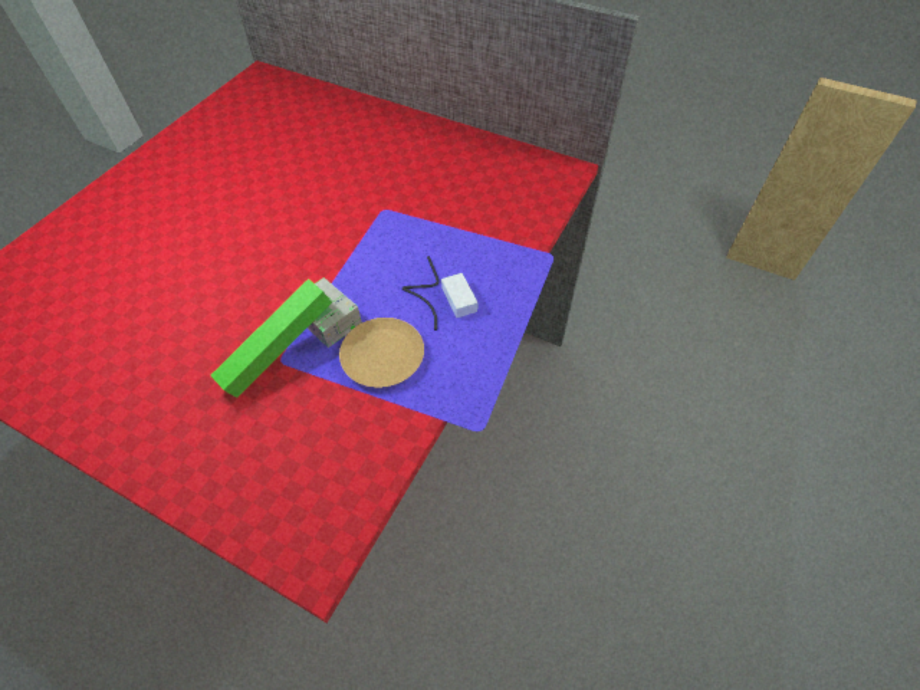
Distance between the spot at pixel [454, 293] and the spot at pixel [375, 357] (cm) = 20
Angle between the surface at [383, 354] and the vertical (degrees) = 90
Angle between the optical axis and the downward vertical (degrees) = 35
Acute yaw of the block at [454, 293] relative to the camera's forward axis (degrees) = 21
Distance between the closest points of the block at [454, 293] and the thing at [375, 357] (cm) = 9
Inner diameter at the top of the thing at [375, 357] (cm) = 15
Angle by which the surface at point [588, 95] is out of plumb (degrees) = 0
